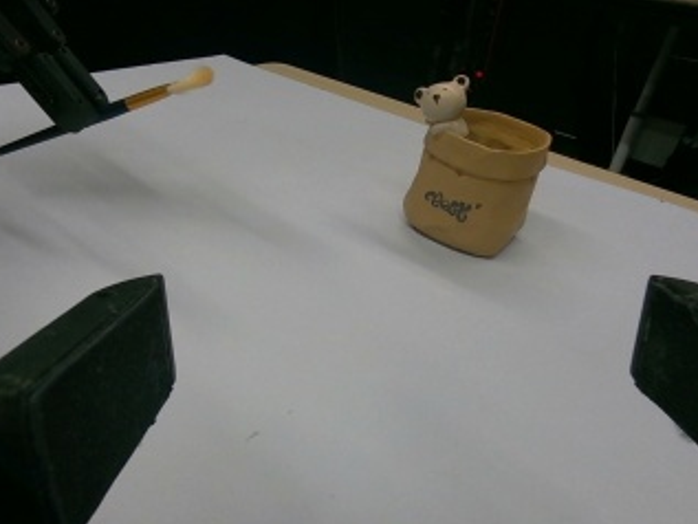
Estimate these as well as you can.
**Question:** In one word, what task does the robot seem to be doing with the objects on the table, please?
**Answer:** Tidying

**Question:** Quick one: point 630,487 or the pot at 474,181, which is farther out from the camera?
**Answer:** the pot at 474,181

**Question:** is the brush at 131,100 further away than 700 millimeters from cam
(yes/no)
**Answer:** no

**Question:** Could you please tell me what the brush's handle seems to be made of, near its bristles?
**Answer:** Wood, it seems

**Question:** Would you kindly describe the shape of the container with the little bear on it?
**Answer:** Rounded sack with a folded rim

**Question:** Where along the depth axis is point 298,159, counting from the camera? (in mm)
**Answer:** 427 millimeters

